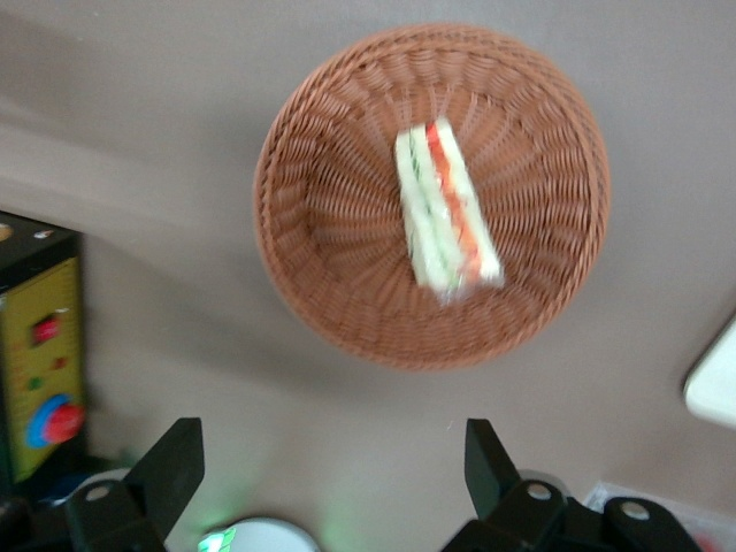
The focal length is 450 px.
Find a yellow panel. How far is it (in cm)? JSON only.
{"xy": [41, 357], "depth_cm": 44.5}
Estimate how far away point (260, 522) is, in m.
0.609
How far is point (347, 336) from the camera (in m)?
0.429
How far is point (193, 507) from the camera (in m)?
0.634
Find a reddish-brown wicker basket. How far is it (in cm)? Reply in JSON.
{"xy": [322, 207], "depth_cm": 41.8}
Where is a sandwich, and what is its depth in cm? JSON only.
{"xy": [445, 207], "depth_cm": 33.2}
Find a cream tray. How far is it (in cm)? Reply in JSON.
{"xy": [718, 380], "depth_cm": 47.3}
